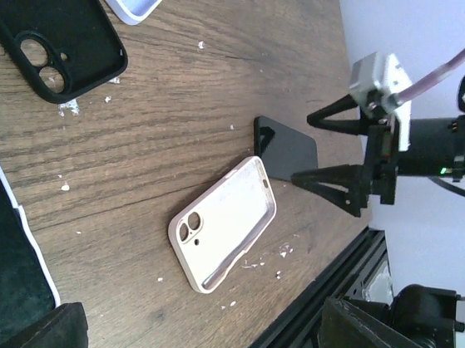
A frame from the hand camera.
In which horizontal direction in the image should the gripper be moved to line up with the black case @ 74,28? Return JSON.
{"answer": "left"}
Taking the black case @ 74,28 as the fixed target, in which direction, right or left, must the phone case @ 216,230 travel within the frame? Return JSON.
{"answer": "left"}
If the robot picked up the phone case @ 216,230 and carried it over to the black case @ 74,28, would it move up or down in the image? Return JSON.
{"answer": "up"}
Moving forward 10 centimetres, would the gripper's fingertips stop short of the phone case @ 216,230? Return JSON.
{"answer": true}
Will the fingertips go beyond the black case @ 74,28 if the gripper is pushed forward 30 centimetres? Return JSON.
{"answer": true}
